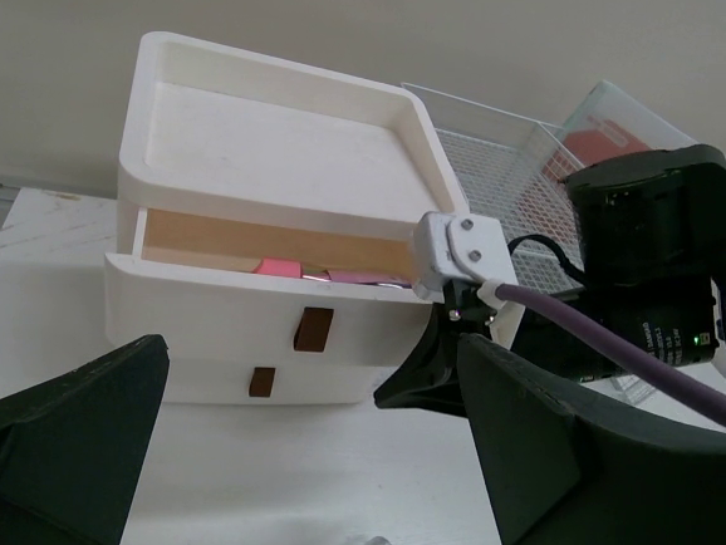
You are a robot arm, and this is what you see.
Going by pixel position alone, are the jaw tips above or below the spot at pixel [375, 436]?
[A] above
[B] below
[A] above
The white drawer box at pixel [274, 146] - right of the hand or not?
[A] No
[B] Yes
[A] No
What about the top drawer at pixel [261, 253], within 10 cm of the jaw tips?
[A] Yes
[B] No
[B] No
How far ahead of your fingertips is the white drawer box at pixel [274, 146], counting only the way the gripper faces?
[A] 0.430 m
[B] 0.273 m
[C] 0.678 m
[B] 0.273 m
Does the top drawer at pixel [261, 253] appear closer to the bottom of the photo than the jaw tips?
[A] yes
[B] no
[B] no
